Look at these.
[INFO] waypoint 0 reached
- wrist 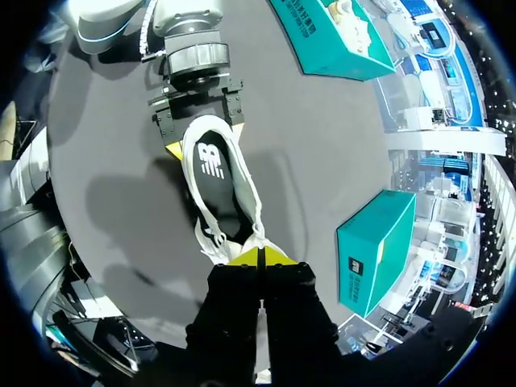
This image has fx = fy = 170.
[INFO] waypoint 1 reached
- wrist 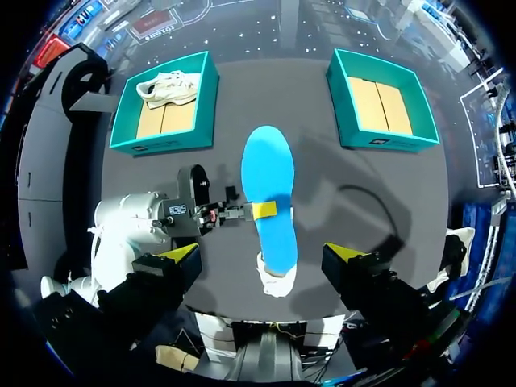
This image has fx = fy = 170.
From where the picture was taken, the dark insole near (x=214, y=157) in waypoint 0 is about 246 millimeters away.
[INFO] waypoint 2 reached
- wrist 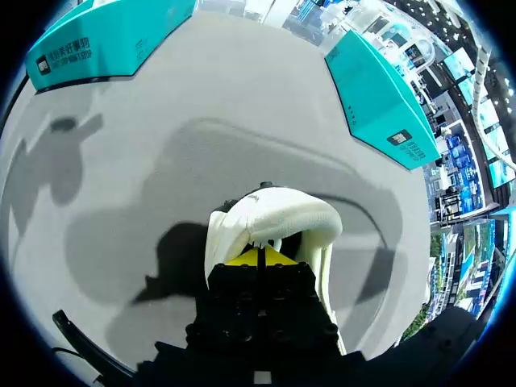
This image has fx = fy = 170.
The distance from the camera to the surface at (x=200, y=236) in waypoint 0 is 274 millimeters.
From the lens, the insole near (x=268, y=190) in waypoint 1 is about 270 millimeters away.
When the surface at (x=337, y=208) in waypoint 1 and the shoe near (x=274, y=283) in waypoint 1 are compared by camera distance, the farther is the surface at (x=337, y=208) in waypoint 1.
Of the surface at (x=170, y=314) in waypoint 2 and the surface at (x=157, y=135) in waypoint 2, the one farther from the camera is the surface at (x=157, y=135) in waypoint 2.
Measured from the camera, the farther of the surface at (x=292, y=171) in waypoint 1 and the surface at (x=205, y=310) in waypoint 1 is the surface at (x=205, y=310) in waypoint 1.
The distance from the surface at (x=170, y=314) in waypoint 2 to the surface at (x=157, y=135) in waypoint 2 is 200 millimeters.
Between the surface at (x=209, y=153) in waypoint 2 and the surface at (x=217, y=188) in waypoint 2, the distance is 43 millimeters.
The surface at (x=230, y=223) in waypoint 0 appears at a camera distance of 272 millimeters.
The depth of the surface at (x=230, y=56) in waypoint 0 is 267 millimeters.
